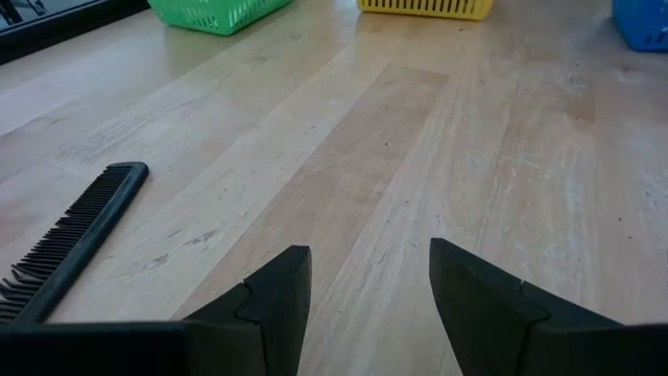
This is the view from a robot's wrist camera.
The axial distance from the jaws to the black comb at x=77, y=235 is 37 mm.
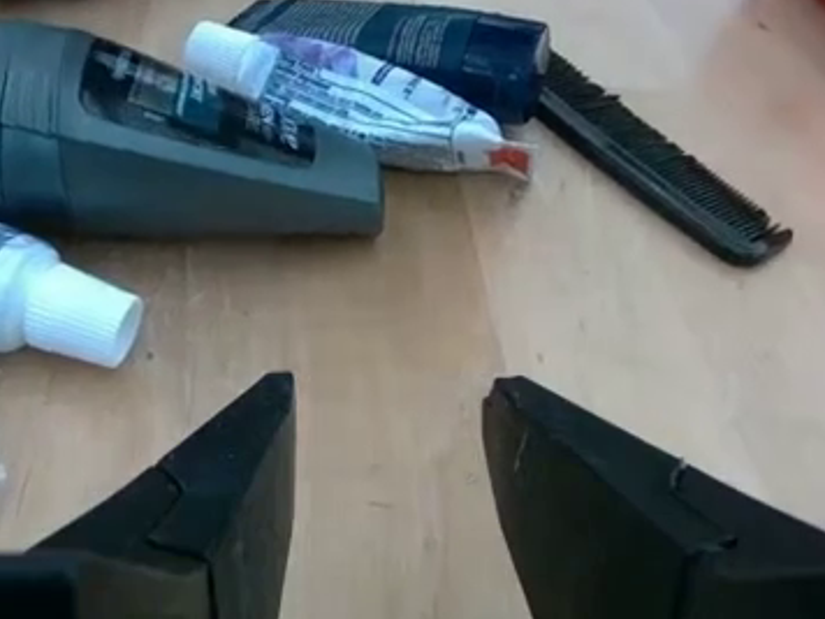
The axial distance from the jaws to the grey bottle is 54 mm.
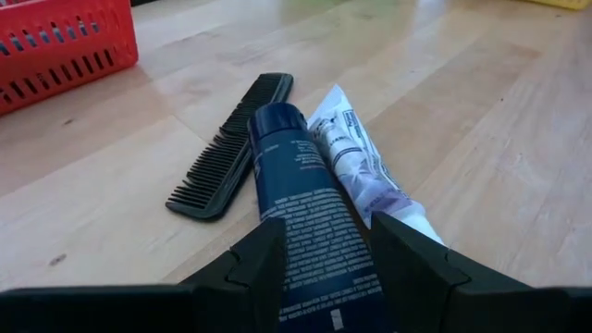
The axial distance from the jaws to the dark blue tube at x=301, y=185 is 11 mm.
